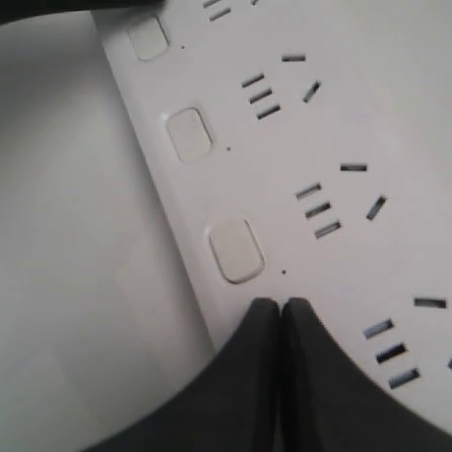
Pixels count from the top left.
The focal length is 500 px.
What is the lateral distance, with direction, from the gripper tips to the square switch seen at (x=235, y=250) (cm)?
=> left: 1.2 cm
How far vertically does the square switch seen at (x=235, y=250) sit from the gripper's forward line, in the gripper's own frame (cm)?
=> up: 1.9 cm
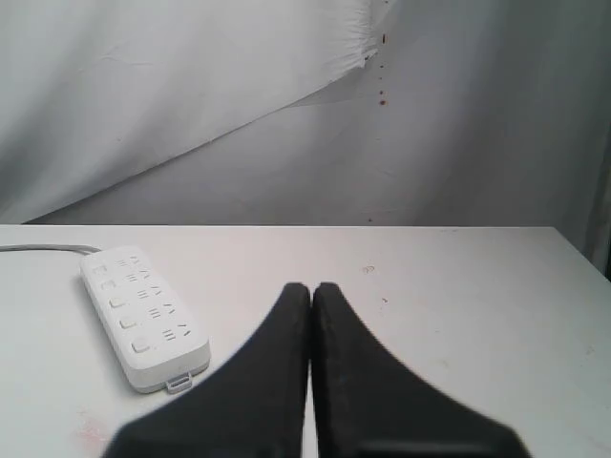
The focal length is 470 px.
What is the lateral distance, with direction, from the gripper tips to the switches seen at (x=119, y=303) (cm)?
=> left: 18.6 cm
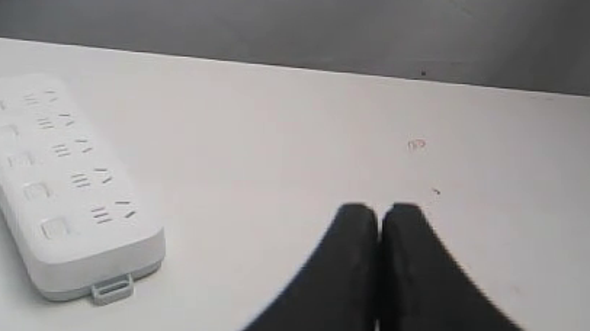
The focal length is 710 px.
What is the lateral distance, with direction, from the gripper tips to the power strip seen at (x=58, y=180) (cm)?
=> left: 19.1 cm
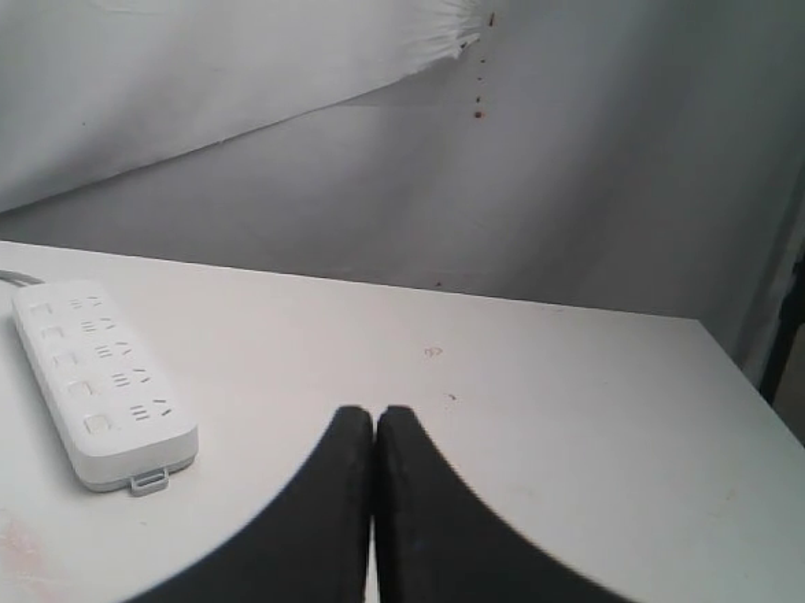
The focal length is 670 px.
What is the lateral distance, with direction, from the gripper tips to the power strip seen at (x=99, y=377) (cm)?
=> left: 17.6 cm
